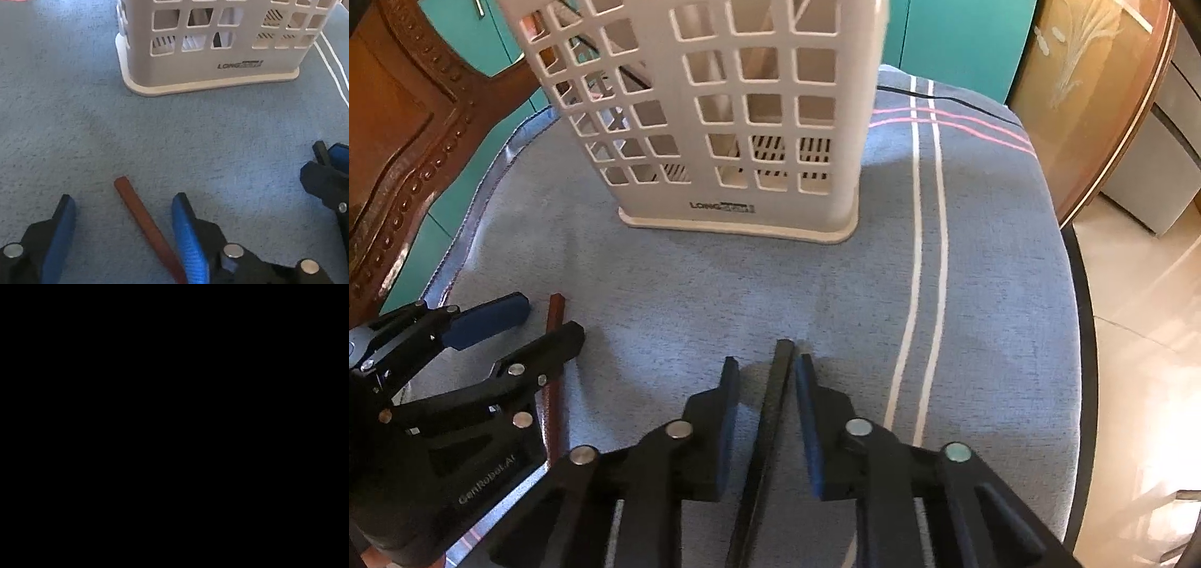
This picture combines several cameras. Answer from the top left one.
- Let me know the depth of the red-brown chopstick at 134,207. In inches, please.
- roughly 4.9 inches
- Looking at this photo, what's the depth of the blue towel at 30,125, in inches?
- roughly 5.2 inches
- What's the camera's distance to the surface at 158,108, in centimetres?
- roughly 15.5 centimetres
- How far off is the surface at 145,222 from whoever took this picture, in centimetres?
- roughly 12.1 centimetres
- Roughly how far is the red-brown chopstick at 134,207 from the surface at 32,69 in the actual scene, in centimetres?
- roughly 10.8 centimetres
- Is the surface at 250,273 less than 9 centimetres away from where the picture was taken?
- yes
